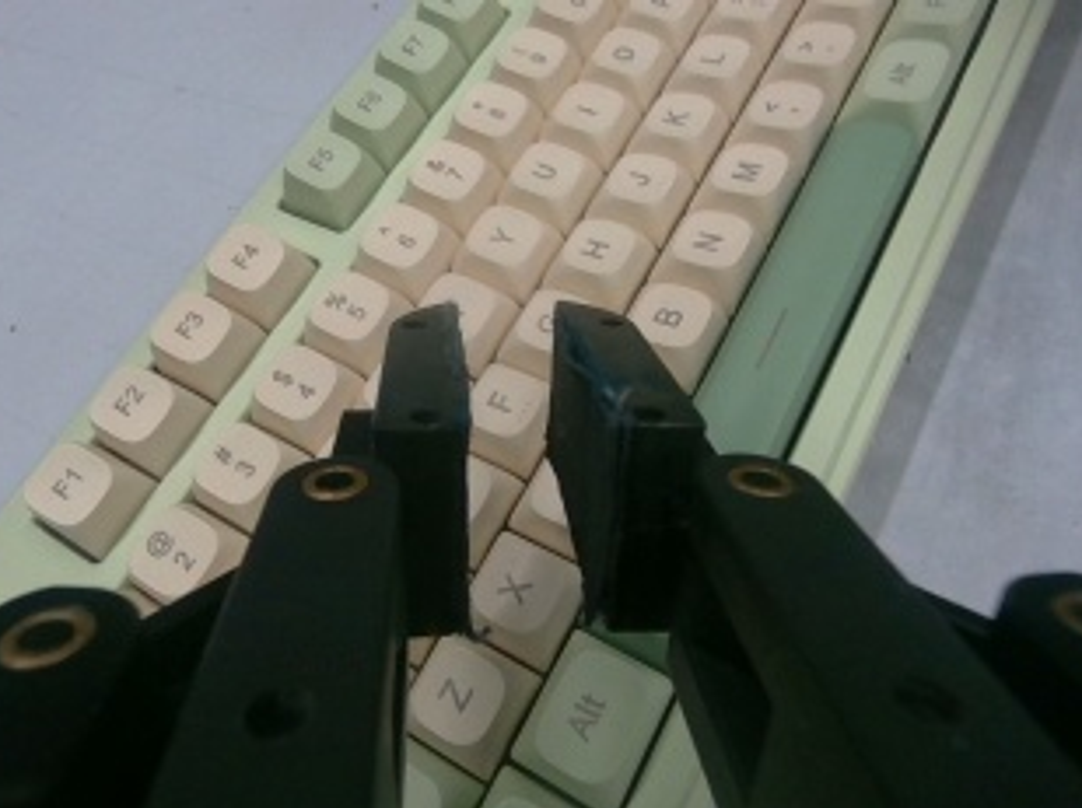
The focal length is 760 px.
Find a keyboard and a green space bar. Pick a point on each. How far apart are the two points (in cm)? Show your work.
Keyboard: at (695, 166), depth ≈ 15.7 cm
Green space bar: at (782, 337), depth ≈ 13.4 cm
Difference in the image plane ≈ 3.9 cm
Depth difference = 15.7 - 13.4 = 2.3 cm
Total distance = √(difference in the image plane² + depth difference²) = √(3.9² + 2.3²) = 4.5 cm
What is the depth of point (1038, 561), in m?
0.13
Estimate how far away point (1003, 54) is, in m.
0.16
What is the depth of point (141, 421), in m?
0.15
